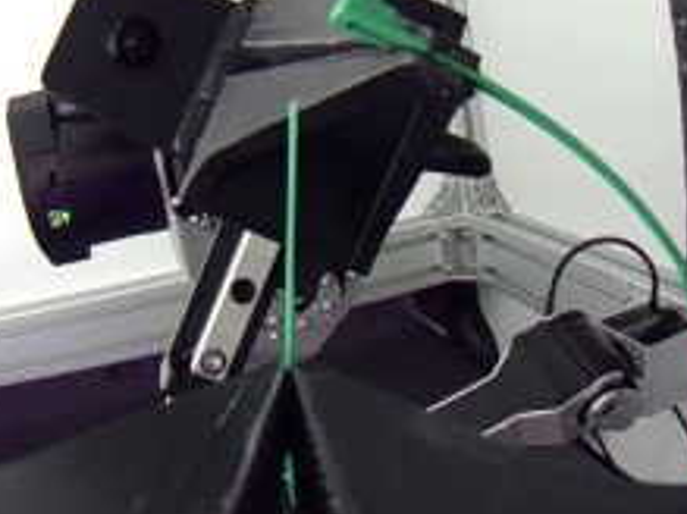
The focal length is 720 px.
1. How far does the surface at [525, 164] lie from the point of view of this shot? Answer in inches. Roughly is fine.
30 inches
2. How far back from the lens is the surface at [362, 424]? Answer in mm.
77 millimeters
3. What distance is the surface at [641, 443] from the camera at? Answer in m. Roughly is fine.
0.63 meters
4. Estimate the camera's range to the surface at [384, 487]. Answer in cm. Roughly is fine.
6 centimeters
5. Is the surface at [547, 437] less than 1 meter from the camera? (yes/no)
yes
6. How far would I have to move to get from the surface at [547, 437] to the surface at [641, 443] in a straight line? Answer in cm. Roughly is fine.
23 centimeters
